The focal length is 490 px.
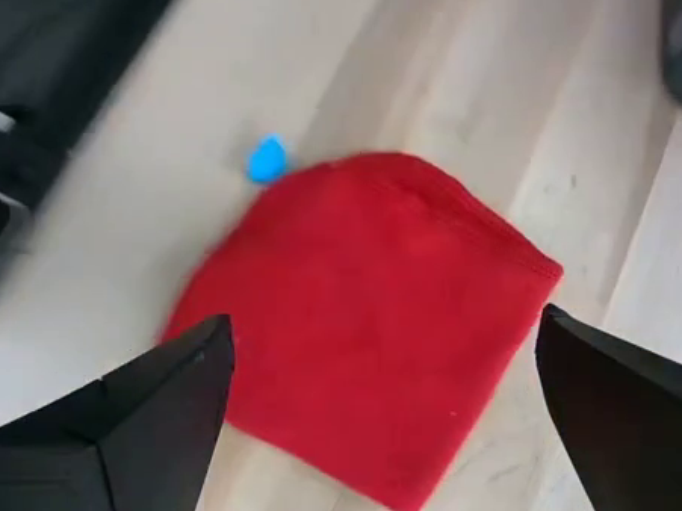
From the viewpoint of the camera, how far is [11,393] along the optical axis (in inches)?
5.82

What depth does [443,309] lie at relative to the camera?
16.1cm

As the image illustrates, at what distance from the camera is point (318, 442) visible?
152 millimetres

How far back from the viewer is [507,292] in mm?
164

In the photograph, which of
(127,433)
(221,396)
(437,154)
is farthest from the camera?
(437,154)

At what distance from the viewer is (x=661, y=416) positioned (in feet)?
0.224

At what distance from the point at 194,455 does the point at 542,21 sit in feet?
0.626

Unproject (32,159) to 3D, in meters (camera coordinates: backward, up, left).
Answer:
(-0.151, 0.030, 0.095)

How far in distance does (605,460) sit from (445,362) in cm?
7.9

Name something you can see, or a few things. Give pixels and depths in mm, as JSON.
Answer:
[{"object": "red cloth", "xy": [372, 321], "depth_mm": 158}]

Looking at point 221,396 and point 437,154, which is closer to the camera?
point 221,396

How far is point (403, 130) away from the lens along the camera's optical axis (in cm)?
17.4

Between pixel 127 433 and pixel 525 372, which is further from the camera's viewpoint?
pixel 525 372

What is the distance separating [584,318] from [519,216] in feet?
0.137

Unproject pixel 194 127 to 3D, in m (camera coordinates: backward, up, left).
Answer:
(-0.166, 0.043, 0.049)

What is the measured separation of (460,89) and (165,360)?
0.144 metres

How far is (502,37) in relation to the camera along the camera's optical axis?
0.184 metres

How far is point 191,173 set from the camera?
16.4 cm
